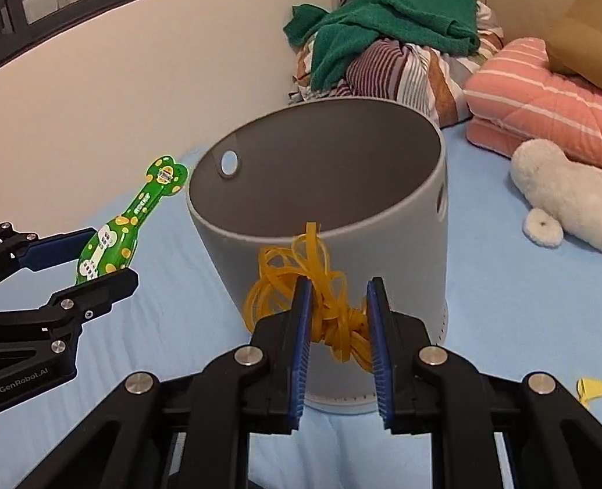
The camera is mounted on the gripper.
**If you measured from the camera, how much farther would point column 456, row 181 be than point column 483, row 267?**
approximately 16.3 cm

**Does point column 81, row 220 lie farther from the camera than the blue sheet at column 572, row 336? Reply YES or NO.**
YES

**What is the distance between the camera and point column 442, row 14?**
approximately 71.8 cm

**Does the small yellow scrap at column 592, row 388 appear deeper in the image than point column 575, row 187? Reply YES or NO.**
NO

**Point column 526, row 366 is how far from the camera?**
approximately 36.9 cm

**What depth does the camera see point column 159, row 65 at?**
approximately 83.2 cm

